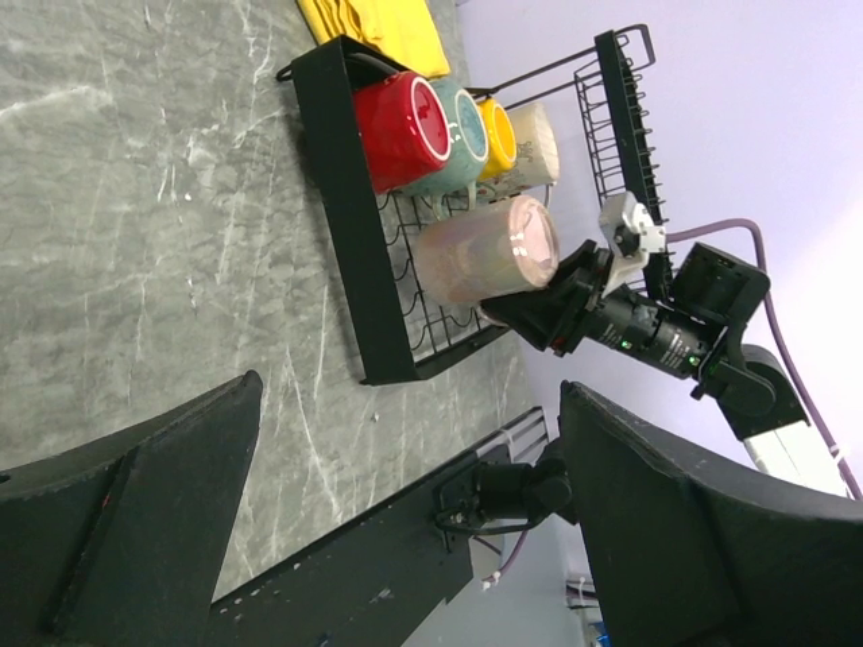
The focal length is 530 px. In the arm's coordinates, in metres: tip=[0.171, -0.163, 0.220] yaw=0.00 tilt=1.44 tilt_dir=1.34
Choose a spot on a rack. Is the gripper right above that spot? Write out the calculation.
Rack: pixel (370, 241)
Going straight down, the gripper lands at: (31, 451)
Error right in the picture ≈ 0.159 m
Error up in the picture ≈ 0.185 m
Picture right, in the arm's axes = (cos(yaw), sin(yaw)) = (cos(0.00), sin(0.00)) = (1.000, 0.000)
Picture up, in the arm's axes = (-sin(yaw), cos(yaw)) = (0.000, 1.000)
Move = error right × picture right + error up × picture up = 0.159 × (1.000, 0.000) + 0.185 × (0.000, 1.000) = (0.159, 0.185) m
Goal = tip + move = (0.171, -0.163) + (0.159, 0.185) = (0.330, 0.022) m
Distance to move = √(0.159² + 0.185²) = 0.244 m
Lined up (within 0.02 m)? 0.244 ≥ 0.02, so no
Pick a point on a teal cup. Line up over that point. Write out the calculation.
Teal cup: pixel (468, 155)
Going straight down, the gripper lands at: (31, 451)
Error right in the picture ≈ 0.233 m
Error up in the picture ≈ 0.307 m
Picture right, in the arm's axes = (cos(yaw), sin(yaw)) = (cos(0.00), sin(0.00)) = (1.000, 0.000)
Picture up, in the arm's axes = (-sin(yaw), cos(yaw)) = (0.000, 1.000)
Move = error right × picture right + error up × picture up = 0.233 × (1.000, 0.000) + 0.307 × (0.000, 1.000) = (0.233, 0.307) m
Goal = tip + move = (0.171, -0.163) + (0.233, 0.307) = (0.404, 0.144) m
Distance to move = √(0.233² + 0.307²) = 0.385 m
Lined up before the move (within 0.02 m)? 0.385 ≥ 0.02, so no
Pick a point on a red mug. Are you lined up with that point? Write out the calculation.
Red mug: pixel (399, 111)
Going straight down, the gripper lands at: (31, 451)
Error right in the picture ≈ 0.126 m
Error up in the picture ≈ 0.270 m
Picture right, in the arm's axes = (cos(yaw), sin(yaw)) = (cos(0.00), sin(0.00)) = (1.000, 0.000)
Picture up, in the arm's axes = (-sin(yaw), cos(yaw)) = (0.000, 1.000)
Move = error right × picture right + error up × picture up = 0.126 × (1.000, 0.000) + 0.270 × (0.000, 1.000) = (0.126, 0.270) m
Goal = tip + move = (0.171, -0.163) + (0.126, 0.270) = (0.297, 0.107) m
Distance to move = √(0.126² + 0.270²) = 0.298 m
Lined up (within 0.02 m)? 0.298 ≥ 0.02, so no
